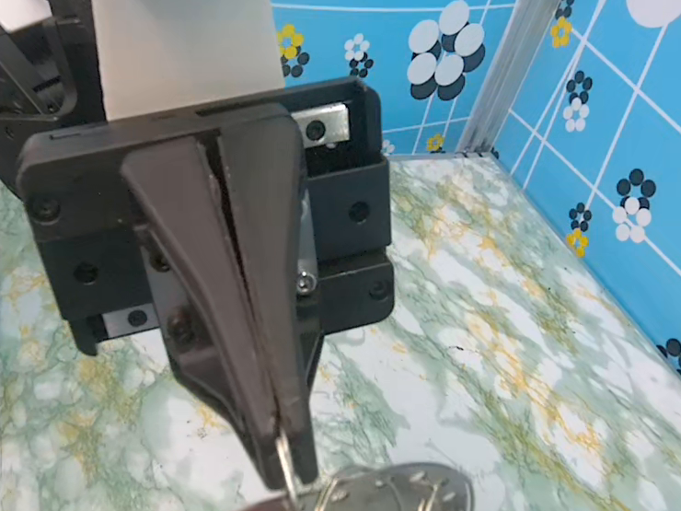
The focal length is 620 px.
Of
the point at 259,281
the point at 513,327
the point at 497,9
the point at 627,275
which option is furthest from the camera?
the point at 497,9

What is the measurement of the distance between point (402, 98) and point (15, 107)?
733 millimetres

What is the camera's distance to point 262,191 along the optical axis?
0.145 metres

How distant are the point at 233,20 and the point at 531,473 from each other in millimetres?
530

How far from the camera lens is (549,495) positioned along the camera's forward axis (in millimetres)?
572

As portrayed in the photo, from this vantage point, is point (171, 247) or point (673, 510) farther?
point (673, 510)

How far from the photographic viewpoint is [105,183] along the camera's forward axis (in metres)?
0.155

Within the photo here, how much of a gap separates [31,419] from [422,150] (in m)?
0.722

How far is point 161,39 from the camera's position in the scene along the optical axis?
15.9 centimetres

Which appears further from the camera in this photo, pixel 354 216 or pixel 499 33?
pixel 499 33

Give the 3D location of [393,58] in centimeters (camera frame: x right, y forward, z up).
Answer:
(7.4, 89.2, 26.3)

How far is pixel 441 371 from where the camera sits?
0.644m

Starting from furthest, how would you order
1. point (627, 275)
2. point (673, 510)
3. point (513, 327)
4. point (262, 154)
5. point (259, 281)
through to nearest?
point (627, 275) > point (513, 327) > point (673, 510) > point (262, 154) > point (259, 281)

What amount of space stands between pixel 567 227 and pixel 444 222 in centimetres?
20.1

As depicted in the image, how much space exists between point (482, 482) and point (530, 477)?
0.165 feet

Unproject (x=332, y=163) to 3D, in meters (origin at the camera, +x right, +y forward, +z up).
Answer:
(-0.002, 0.185, 0.026)

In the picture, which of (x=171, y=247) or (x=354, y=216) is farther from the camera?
(x=354, y=216)

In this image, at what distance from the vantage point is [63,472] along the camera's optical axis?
0.466 m

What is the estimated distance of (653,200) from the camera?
0.794m

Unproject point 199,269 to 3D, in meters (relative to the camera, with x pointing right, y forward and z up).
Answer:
(-0.030, 0.132, -0.003)

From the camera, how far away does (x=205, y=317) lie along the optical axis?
127mm

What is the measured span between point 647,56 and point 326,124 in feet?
2.432

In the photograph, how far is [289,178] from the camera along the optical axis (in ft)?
0.488
